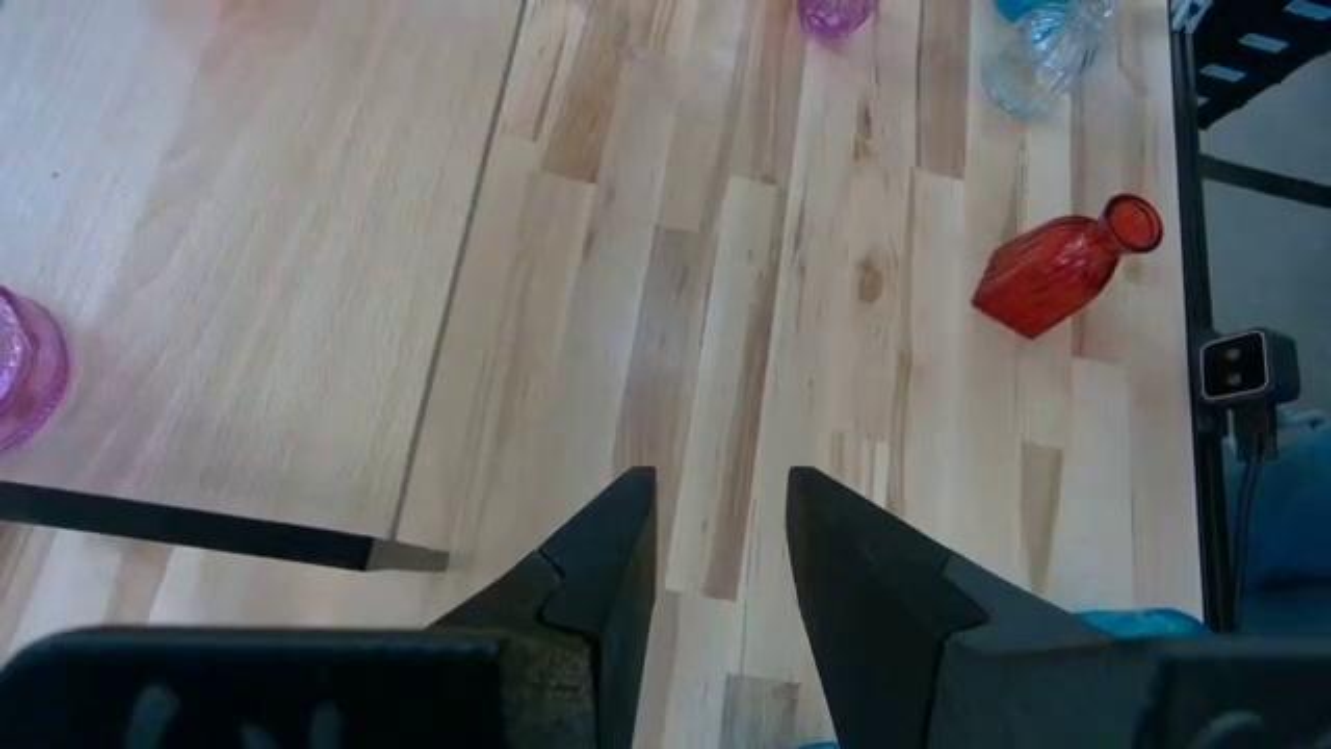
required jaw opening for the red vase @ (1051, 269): 0.055 m.
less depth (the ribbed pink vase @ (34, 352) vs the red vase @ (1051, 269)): The ribbed pink vase.
